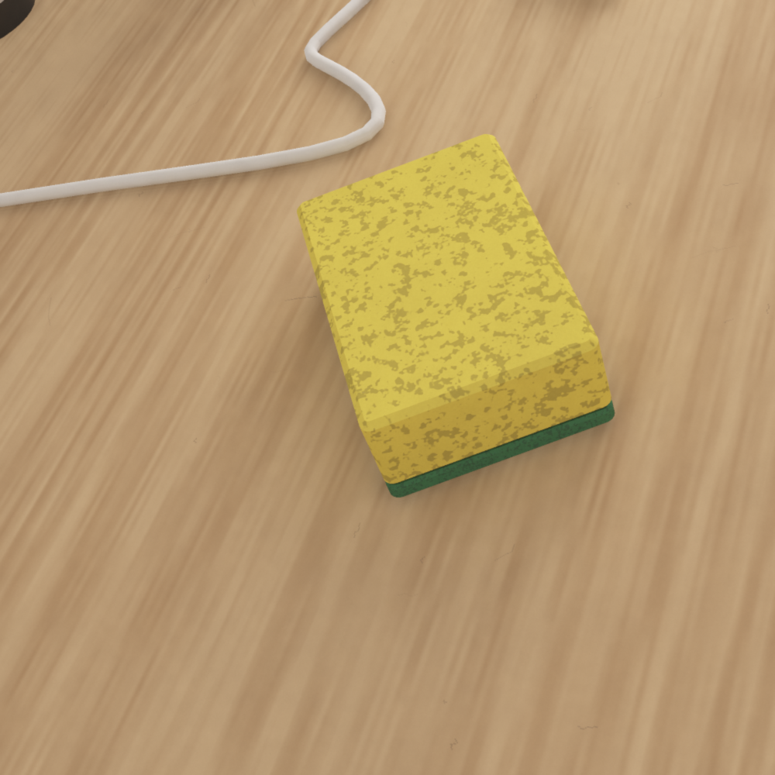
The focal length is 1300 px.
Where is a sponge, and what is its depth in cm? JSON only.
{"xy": [452, 317], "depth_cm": 37.8}
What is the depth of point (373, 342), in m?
0.380
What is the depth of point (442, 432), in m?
0.367
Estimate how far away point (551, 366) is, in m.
0.358
